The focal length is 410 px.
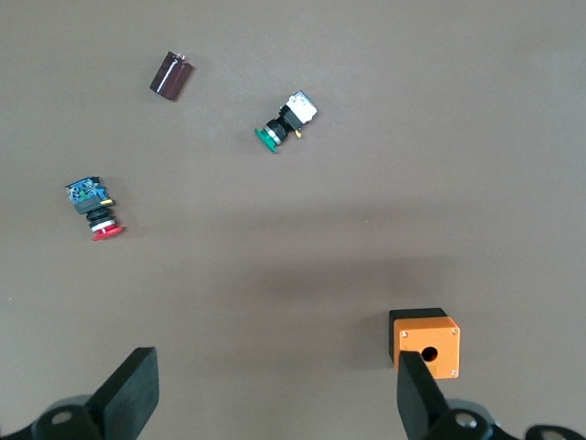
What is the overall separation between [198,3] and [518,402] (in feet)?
2.33

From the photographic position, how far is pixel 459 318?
0.57 metres

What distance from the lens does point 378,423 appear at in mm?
607

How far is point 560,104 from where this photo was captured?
51.3cm

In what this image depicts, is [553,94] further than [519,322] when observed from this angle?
No

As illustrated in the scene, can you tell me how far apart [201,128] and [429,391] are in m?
0.47

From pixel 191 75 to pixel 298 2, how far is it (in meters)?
0.16

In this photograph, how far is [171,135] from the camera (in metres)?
0.53

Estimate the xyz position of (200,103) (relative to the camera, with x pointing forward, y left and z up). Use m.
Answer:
(0.520, 0.117, 0.149)

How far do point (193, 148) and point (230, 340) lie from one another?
10.62 inches

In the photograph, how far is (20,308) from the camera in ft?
1.90

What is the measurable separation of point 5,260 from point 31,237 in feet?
0.16

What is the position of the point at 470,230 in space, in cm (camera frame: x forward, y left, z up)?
(54.8, -24.1, -1.4)

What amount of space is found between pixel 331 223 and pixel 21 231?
1.362 feet

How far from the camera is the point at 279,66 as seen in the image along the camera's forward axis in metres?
0.51

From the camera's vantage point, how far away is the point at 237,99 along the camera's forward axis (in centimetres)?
51.9

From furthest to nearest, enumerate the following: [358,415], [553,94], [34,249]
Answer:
[358,415], [34,249], [553,94]

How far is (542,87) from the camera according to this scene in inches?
20.06

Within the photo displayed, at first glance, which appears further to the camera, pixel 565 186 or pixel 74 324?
pixel 74 324

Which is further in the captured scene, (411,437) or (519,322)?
(519,322)

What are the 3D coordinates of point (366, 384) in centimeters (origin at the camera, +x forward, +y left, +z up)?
(59.5, -10.7, -23.9)

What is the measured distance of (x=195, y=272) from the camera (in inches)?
22.24

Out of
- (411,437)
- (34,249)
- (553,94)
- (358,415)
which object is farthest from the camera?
(358,415)
